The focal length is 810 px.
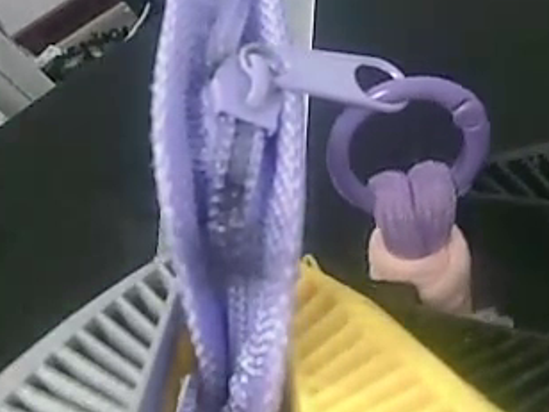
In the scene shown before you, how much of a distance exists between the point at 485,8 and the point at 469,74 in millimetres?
55

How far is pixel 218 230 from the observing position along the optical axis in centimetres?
10.9

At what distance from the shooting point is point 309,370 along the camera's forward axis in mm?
105

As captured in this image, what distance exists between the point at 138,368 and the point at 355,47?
0.357m

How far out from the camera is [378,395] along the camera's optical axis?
99 mm

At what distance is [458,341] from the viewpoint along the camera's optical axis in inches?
4.77

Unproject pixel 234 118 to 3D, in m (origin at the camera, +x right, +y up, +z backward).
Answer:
(-0.005, 0.012, -0.110)

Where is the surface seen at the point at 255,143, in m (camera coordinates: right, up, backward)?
(-0.003, 0.008, -0.110)

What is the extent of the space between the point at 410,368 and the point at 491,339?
2.5 cm

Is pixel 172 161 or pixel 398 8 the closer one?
pixel 172 161

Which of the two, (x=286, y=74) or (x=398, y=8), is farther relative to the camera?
(x=398, y=8)

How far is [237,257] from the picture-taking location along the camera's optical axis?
109 mm

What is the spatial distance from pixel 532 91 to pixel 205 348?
30.9 cm

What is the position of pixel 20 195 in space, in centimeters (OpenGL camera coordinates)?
(-11.7, 0.5, -38.0)

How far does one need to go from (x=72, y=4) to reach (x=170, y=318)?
5.943ft

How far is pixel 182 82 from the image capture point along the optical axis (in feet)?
0.370

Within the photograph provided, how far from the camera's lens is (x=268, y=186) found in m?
0.110

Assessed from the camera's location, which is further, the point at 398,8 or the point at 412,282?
the point at 398,8

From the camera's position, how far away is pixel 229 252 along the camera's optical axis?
10.9cm

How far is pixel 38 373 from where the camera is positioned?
0.101 metres
